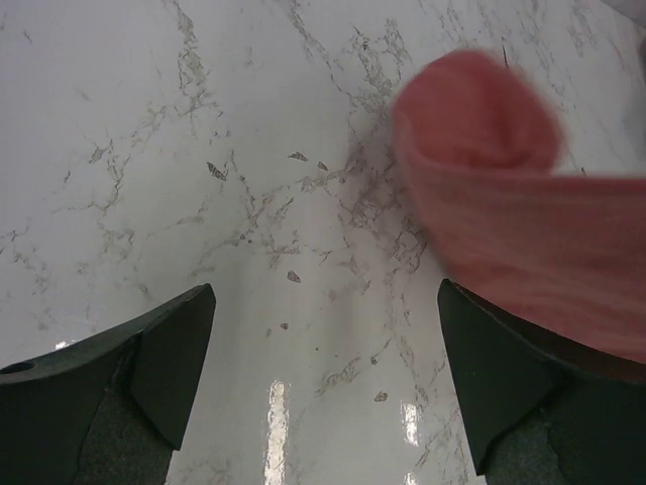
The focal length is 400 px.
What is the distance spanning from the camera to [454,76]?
0.276 meters

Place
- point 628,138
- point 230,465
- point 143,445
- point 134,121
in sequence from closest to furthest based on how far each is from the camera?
point 143,445
point 230,465
point 134,121
point 628,138

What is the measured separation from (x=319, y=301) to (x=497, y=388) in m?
0.183

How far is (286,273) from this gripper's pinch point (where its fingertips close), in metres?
0.123

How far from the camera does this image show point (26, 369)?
0.073m

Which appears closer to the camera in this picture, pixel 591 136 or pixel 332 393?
pixel 332 393

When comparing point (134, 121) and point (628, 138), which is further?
point (628, 138)

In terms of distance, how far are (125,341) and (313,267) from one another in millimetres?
192

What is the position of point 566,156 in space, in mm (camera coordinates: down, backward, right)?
(-102, -450, 274)

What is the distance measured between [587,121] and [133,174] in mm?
521

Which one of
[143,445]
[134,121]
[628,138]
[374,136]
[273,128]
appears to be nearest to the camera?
[143,445]

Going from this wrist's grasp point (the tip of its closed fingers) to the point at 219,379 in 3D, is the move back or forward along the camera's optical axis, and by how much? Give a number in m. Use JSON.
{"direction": "forward", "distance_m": 0.085}

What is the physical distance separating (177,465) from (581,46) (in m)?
0.661

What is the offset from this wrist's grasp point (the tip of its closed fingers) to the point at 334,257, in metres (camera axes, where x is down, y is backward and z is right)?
(-0.009, -0.139, 0.006)

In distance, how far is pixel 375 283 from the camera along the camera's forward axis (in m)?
0.297

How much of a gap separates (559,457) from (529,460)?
12mm

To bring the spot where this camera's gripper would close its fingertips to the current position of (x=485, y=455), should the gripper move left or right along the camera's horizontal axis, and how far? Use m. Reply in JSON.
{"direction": "right", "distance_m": 0.044}

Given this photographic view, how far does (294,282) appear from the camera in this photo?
27.0 centimetres

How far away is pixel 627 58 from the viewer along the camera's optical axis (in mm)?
583

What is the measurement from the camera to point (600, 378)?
0.062 meters

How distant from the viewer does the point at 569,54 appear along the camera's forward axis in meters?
0.514

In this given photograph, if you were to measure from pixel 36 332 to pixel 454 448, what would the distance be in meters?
0.281

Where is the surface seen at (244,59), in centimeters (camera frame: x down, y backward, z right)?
(-14.1, -29.8, -6.4)

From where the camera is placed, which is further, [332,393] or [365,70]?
[365,70]

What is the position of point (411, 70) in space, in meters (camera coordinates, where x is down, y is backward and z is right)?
(-0.166, -0.375, 0.079)

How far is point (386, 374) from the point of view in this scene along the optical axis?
282mm

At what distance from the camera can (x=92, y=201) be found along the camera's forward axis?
22.9cm
